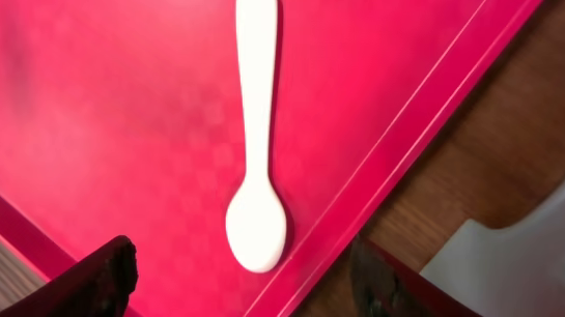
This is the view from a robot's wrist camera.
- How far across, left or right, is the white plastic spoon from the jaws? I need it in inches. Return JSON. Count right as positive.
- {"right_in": 0.3}
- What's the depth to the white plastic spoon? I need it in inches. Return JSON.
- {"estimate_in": 7.2}
